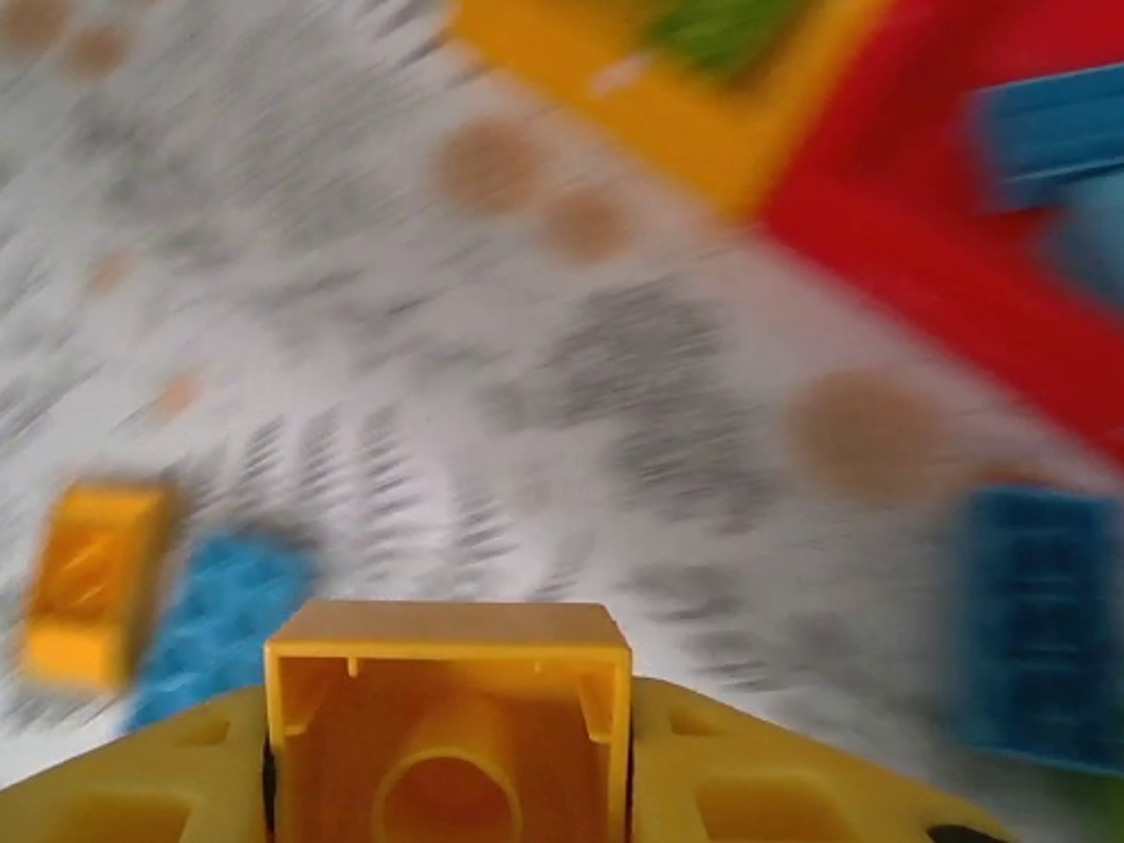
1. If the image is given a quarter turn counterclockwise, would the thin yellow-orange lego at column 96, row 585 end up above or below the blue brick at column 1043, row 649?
below
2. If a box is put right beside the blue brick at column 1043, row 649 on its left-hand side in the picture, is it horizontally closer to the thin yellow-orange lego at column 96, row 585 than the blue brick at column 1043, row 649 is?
yes
